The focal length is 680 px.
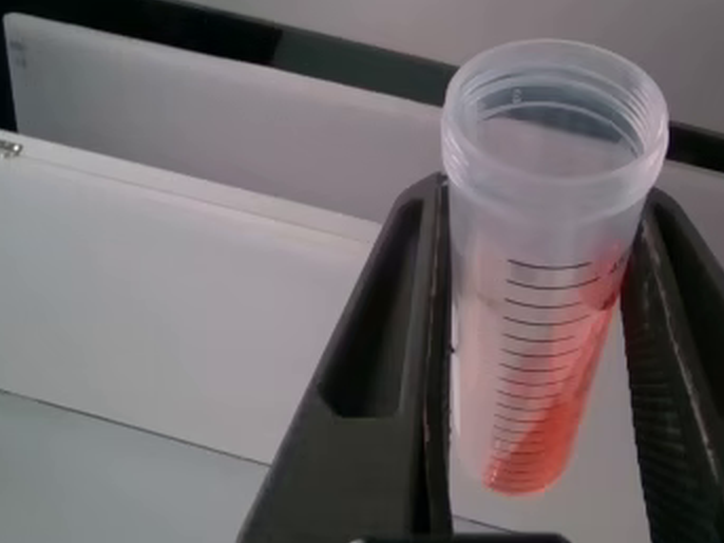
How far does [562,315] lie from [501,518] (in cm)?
97.9

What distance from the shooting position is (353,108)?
108.0 centimetres

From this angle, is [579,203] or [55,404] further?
[55,404]

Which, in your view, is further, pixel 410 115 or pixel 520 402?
pixel 410 115

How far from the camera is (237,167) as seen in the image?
3.950 ft

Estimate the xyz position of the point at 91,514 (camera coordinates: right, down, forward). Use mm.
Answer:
(-435, 396, 1221)

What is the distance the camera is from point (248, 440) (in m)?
1.20

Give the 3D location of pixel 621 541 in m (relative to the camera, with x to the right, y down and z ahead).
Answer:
(0.373, 0.388, 0.957)

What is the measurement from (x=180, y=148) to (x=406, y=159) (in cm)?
40.1

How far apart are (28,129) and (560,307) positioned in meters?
1.36

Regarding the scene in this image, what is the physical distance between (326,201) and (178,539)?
599 millimetres

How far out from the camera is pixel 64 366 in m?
1.23

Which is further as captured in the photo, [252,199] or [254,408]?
[254,408]

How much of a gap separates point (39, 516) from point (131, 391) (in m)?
0.25

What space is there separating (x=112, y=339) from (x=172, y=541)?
0.34 meters

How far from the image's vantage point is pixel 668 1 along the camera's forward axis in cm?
138.7

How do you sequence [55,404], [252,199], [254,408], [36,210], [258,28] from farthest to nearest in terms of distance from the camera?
[258,28] → [55,404] → [254,408] → [36,210] → [252,199]

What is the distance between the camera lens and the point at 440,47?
1.46m

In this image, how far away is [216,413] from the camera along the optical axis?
1.18 meters

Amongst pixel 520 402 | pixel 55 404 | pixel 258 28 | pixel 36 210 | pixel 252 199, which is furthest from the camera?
pixel 258 28

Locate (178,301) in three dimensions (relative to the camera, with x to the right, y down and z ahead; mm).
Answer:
(-259, 40, 1040)

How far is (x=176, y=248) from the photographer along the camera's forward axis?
38.52 inches

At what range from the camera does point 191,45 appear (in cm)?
162.4
